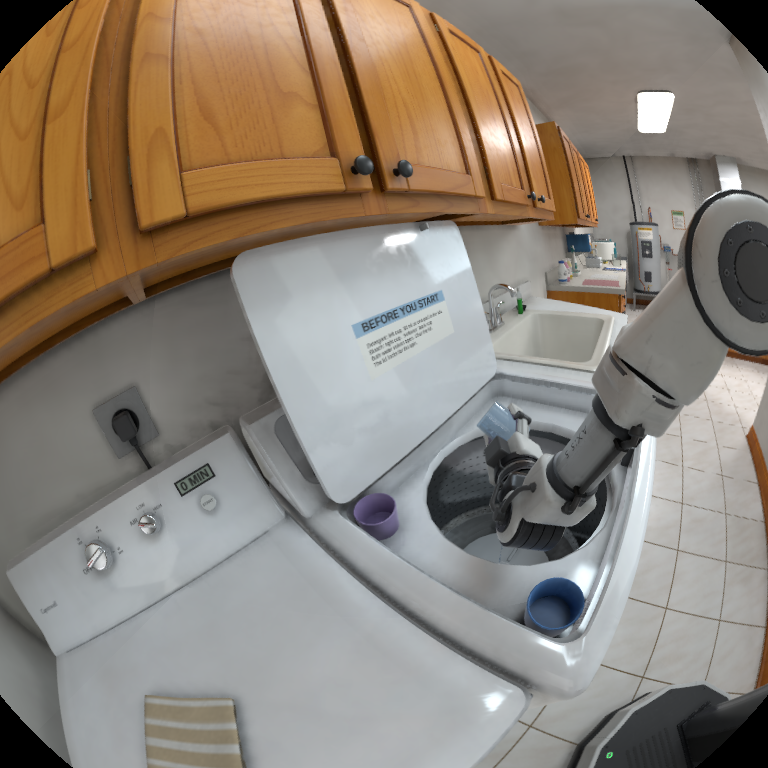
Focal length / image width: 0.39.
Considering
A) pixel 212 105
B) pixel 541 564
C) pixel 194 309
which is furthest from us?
pixel 194 309

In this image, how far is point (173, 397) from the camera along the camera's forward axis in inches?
20.01

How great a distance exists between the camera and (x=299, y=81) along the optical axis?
26.1 centimetres

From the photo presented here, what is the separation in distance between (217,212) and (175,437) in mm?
473

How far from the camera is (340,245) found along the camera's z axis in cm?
45.8

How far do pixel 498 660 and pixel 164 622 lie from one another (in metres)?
0.49

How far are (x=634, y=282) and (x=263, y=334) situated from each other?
5.65m

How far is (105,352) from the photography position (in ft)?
1.29

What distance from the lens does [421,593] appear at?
30.4 centimetres

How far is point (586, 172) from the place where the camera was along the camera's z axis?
196.1 centimetres

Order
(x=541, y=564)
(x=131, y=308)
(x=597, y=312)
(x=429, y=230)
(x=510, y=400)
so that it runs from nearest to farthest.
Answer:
1. (x=541, y=564)
2. (x=131, y=308)
3. (x=429, y=230)
4. (x=510, y=400)
5. (x=597, y=312)

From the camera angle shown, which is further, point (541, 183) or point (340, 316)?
point (541, 183)

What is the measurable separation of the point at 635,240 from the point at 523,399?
4.96m

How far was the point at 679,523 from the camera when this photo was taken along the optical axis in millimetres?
851

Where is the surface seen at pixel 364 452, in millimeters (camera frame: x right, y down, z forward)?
(-33, 117, 498)

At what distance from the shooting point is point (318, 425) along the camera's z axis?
441mm

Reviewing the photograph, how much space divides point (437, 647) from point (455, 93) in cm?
106.0

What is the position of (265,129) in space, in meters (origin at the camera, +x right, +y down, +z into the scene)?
(-0.151, -0.325, 0.261)

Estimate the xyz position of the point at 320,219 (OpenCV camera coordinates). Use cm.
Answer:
(-8.7, -22.5, 35.9)

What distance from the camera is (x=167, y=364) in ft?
1.61

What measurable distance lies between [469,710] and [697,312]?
0.39m

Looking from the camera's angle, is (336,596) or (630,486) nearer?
(336,596)

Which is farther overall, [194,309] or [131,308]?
[194,309]
